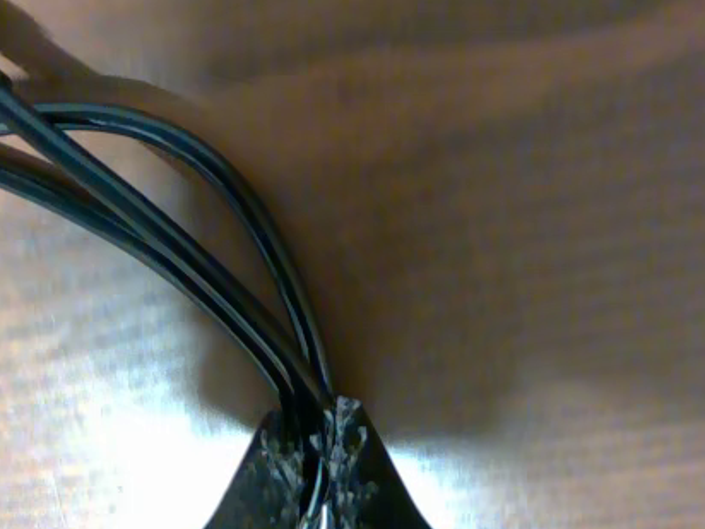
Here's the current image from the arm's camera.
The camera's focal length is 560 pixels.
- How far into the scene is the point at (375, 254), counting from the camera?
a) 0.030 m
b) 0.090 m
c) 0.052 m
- b)
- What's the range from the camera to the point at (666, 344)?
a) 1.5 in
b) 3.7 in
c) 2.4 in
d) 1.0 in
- b)
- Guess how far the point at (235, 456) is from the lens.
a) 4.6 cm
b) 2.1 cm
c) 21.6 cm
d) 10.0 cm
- d)
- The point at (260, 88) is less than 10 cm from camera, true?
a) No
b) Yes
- b)
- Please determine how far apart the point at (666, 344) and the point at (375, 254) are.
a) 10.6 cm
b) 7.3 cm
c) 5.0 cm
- c)
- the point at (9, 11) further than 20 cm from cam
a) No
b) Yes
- a)
